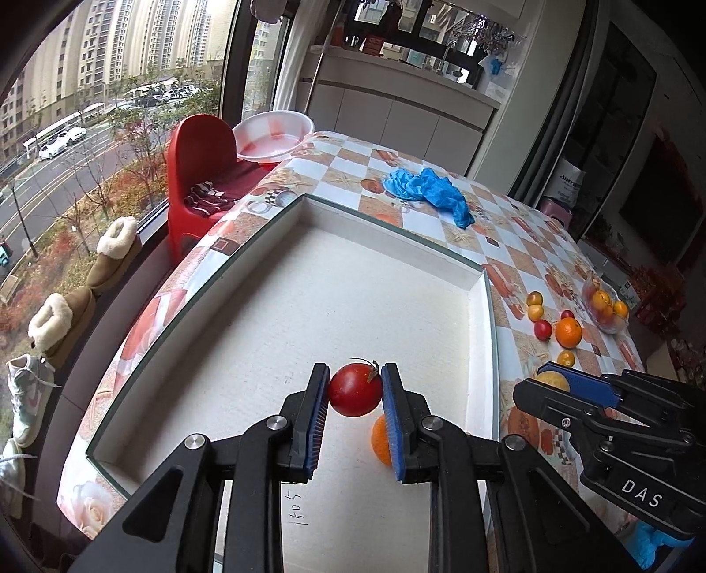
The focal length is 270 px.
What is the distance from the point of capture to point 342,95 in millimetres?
1246

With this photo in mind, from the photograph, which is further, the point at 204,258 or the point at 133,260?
the point at 133,260

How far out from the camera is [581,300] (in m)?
0.375

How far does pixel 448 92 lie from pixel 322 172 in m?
1.382

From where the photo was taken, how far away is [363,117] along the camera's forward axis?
1.345m

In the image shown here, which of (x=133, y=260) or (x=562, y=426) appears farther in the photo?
(x=133, y=260)

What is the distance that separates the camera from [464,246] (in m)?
0.359

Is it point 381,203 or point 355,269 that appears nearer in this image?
point 355,269

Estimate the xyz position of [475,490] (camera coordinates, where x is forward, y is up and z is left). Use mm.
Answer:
(51, -47, -30)

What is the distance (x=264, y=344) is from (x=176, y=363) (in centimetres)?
6.4

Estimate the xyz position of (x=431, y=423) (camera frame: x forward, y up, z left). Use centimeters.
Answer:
(7.9, -4.0, -2.4)

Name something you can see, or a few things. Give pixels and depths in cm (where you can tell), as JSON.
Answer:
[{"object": "red chair", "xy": [199, 163], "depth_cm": 68.8}, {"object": "white shallow tray", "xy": [309, 282], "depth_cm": 23.2}, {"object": "white basin", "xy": [274, 135], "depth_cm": 112.6}, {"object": "red tomato", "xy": [355, 389], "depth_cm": 10.9}, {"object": "orange", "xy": [381, 441]}]

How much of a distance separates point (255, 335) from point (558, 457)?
0.287 meters

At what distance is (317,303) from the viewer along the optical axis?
21.8 cm

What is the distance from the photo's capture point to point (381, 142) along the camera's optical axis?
1453 millimetres

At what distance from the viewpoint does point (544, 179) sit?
4.219 ft

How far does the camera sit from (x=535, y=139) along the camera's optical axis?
114.1cm

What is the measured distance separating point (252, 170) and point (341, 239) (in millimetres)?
806
